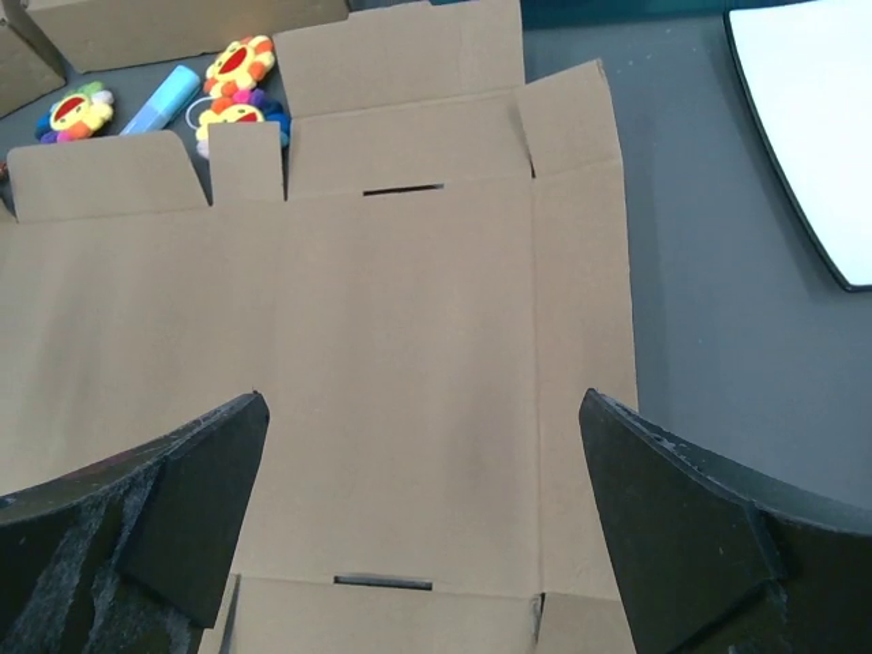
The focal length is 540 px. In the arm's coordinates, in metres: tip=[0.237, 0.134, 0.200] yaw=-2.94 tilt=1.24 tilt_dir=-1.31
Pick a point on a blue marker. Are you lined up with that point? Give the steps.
Blue marker: pixel (180, 87)
Where the gripper would land if lowered vertically: (482, 474)
Error right in the picture ~ -0.236 m
Error up in the picture ~ 0.312 m
Picture right, in the arm's axes = (cos(yaw), sin(yaw)) = (cos(-2.94), sin(-2.94)) = (-0.980, -0.200)
Picture up, in the arm's axes = (-sin(yaw), cos(yaw)) = (0.200, -0.980)
Move = error right * picture right + error up * picture up = -0.236 * (-0.980, -0.200) + 0.312 * (0.200, -0.980) = (0.294, -0.259) m
New position = tip + move = (0.237, 0.134) + (0.294, -0.259) = (0.531, -0.125) m
Distance to move = sqrt(0.294**2 + (-0.259)**2) = 0.392 m
Lined up (within 0.02 m)? 0.392 >= 0.02, so no
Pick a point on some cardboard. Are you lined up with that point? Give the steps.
Cardboard: pixel (423, 309)
Where the gripper would land if lowered vertically: (482, 474)
Error right in the picture ~ -0.036 m
Error up in the picture ~ 0.107 m
Picture right, in the arm's axes = (cos(yaw), sin(yaw)) = (cos(-2.94), sin(-2.94)) = (-0.980, -0.200)
Picture up, in the arm's axes = (-sin(yaw), cos(yaw)) = (0.200, -0.980)
Move = error right * picture right + error up * picture up = -0.036 * (-0.980, -0.200) + 0.107 * (0.200, -0.980) = (0.057, -0.098) m
New position = tip + move = (0.237, 0.134) + (0.057, -0.098) = (0.294, 0.036) m
Distance to move = sqrt(0.057**2 + (-0.098)**2) = 0.113 m
Lined up (within 0.02 m)? 0.113 >= 0.02, so no
